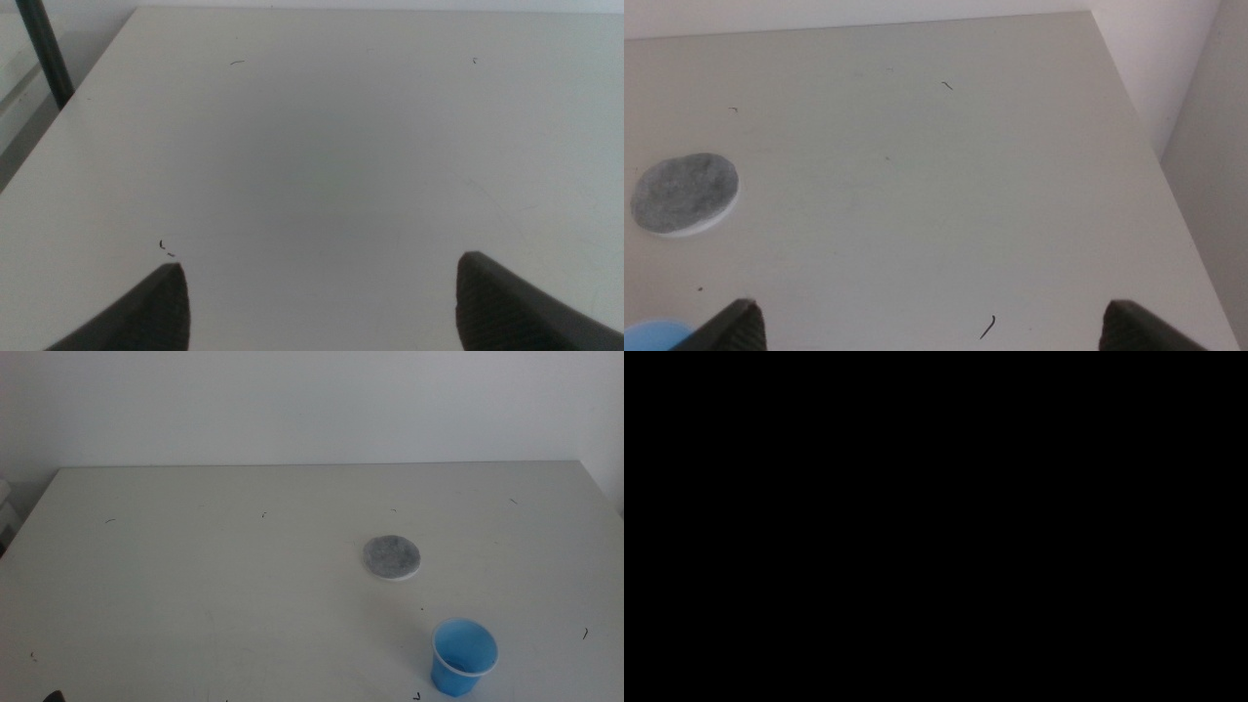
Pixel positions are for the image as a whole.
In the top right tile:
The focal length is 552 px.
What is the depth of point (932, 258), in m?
0.404
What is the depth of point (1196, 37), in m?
0.643
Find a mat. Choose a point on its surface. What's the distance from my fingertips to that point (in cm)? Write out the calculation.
Where the fingertips would meet: at (930, 341), depth ≈ 11.9 cm
Mat: at (685, 192), depth ≈ 46.3 cm
Ahead = object depth − fingertip depth = 46.3 − 11.9 = 34.4 cm
Right of the fingertips ≈ -18.3 cm
Down from the fingertips ≈ -3.2 cm
Straight-line distance = √(ahead² + right² + down²) = √(34.4² + (-18.3)² + (-3.2)²) = 39.1 cm
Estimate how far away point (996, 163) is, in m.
0.462
